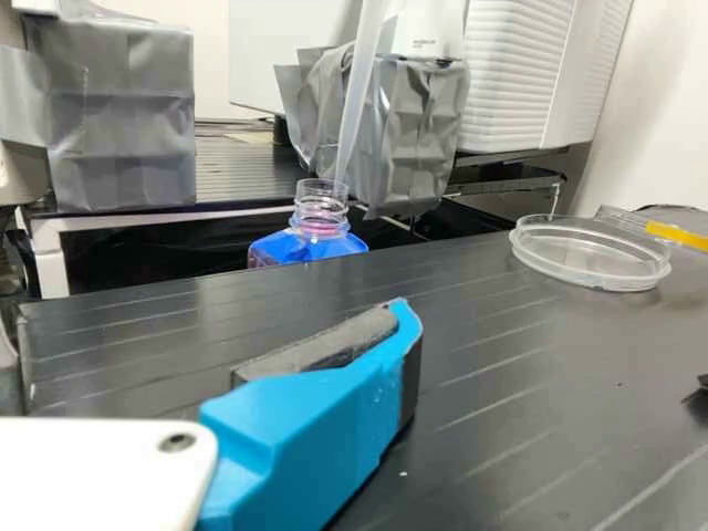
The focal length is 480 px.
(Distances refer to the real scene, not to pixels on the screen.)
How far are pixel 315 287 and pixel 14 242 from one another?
0.22m

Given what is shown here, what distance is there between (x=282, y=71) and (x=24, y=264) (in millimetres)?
326

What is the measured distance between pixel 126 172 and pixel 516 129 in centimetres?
37.3

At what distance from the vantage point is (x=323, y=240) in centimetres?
31.4

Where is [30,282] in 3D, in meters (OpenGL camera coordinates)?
(-0.221, -0.011, -0.333)

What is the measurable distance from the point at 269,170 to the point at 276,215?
5.02 inches

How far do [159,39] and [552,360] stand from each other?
0.957 ft

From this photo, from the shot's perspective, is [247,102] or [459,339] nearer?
[459,339]

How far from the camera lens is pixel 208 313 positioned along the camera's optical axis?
0.21 meters

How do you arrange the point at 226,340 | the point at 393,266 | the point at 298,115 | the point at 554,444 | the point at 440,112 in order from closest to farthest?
the point at 554,444
the point at 226,340
the point at 393,266
the point at 440,112
the point at 298,115

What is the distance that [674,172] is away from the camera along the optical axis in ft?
2.05

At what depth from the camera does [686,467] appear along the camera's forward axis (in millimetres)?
151

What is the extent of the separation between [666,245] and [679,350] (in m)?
0.13

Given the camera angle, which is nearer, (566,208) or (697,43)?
(697,43)

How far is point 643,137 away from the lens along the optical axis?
0.64m

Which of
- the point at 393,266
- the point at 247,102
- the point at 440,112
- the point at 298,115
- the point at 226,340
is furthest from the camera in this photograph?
the point at 247,102

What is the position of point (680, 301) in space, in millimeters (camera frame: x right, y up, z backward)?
(191, -21, -285)

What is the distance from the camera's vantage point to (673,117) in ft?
2.01

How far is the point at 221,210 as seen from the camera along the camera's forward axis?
39.0cm

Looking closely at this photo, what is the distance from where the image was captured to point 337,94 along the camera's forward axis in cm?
43.9

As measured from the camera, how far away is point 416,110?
1.333 ft

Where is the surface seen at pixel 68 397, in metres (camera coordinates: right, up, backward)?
(-0.090, -0.041, -0.154)
